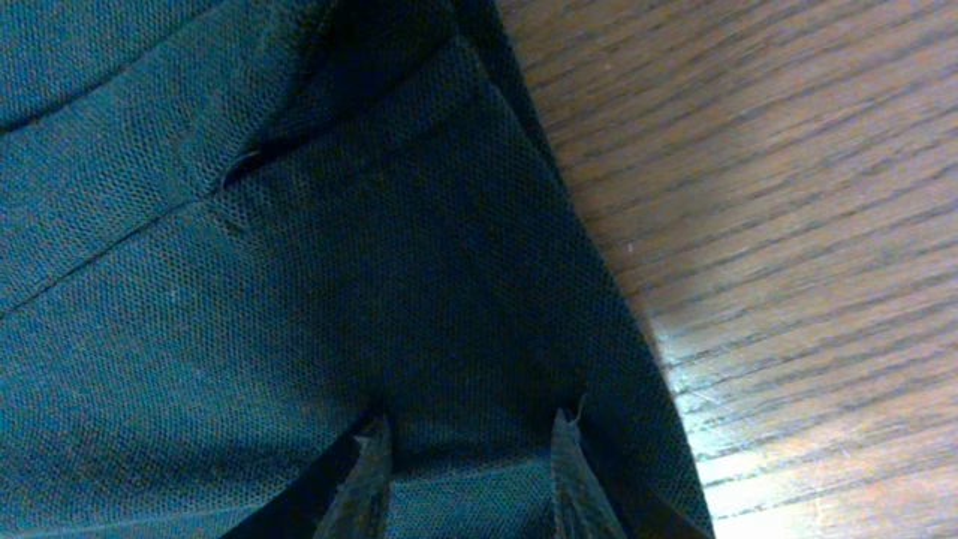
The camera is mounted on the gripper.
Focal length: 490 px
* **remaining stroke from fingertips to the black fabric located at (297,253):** 0.009 m
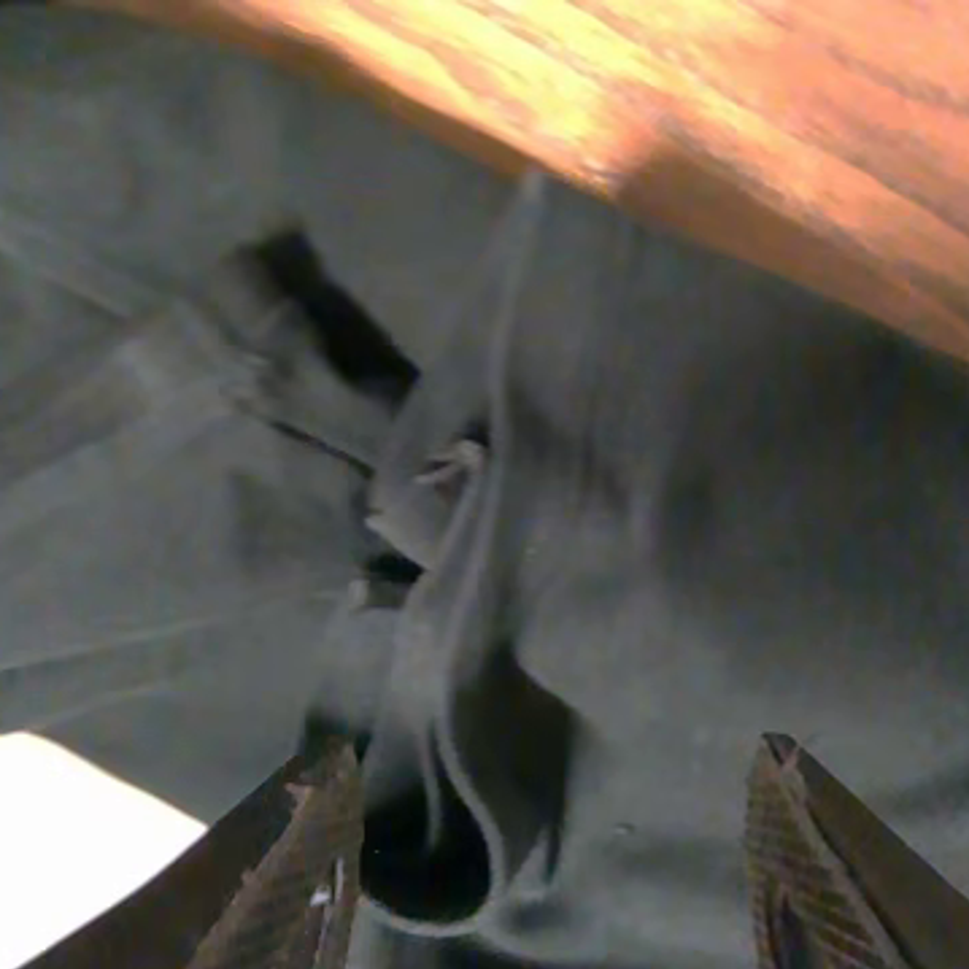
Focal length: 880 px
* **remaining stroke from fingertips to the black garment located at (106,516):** 0.082 m
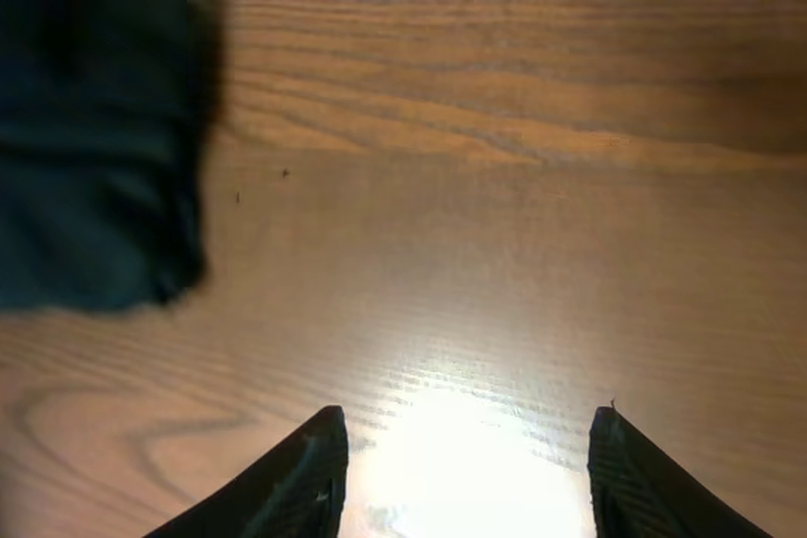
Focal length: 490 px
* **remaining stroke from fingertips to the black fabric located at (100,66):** 0.283 m
